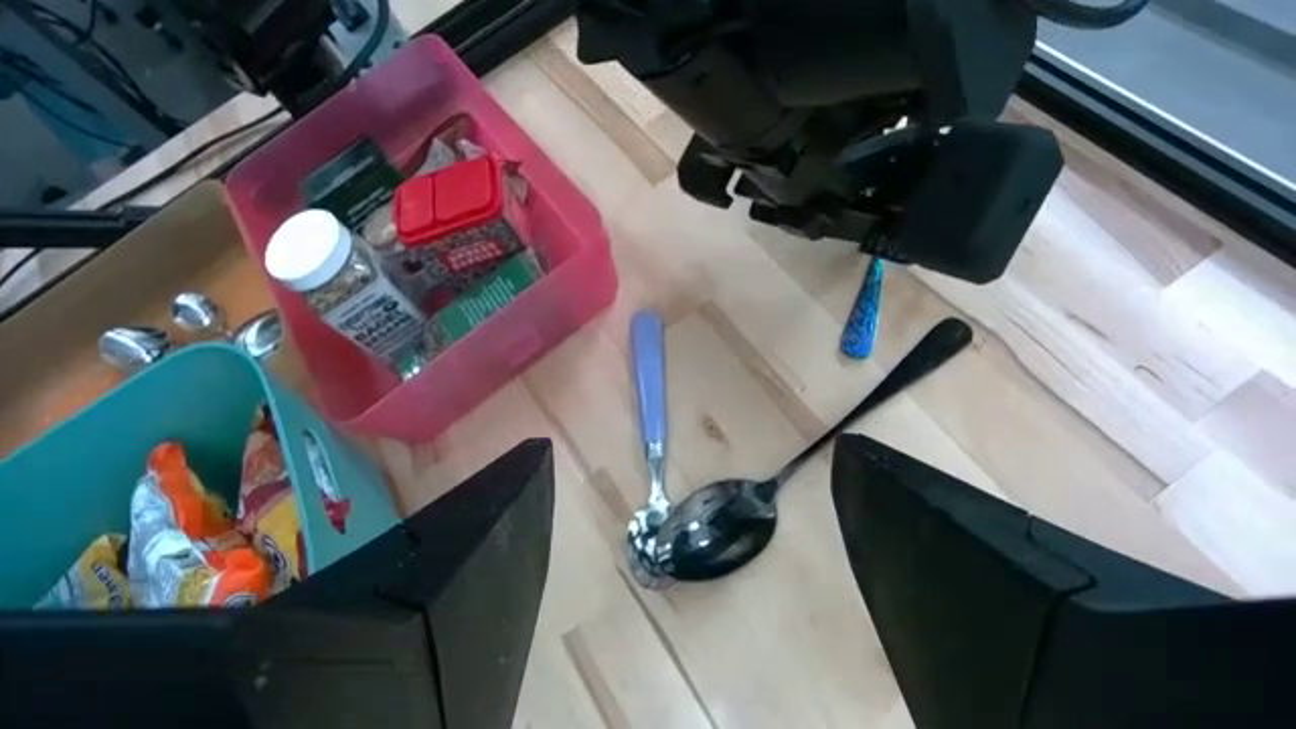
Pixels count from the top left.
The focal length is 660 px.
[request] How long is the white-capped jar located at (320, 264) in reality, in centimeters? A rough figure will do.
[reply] 10 centimeters.
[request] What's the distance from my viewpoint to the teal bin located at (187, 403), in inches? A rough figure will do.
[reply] 14 inches.
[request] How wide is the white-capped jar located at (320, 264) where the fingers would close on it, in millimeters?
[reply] 44 millimeters.
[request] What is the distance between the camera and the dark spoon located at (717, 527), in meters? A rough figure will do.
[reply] 0.32 meters.
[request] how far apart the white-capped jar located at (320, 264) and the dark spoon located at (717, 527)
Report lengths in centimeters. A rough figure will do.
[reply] 25 centimeters.
